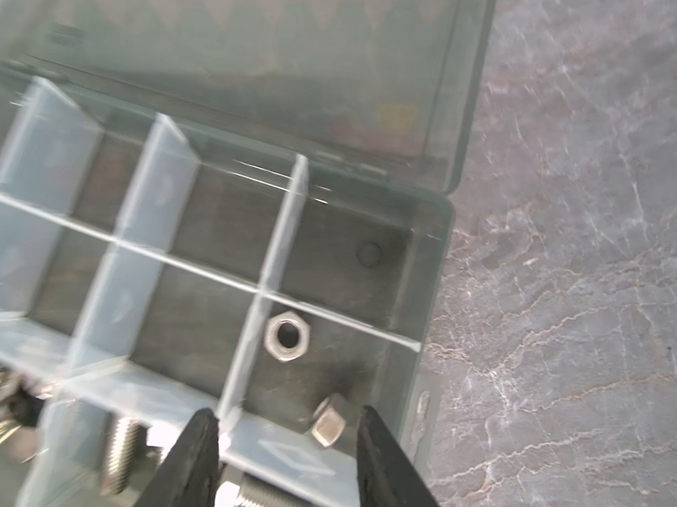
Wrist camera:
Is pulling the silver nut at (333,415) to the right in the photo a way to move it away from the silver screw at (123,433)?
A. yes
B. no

A.

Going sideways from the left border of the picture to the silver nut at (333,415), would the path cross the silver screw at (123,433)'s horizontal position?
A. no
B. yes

B.

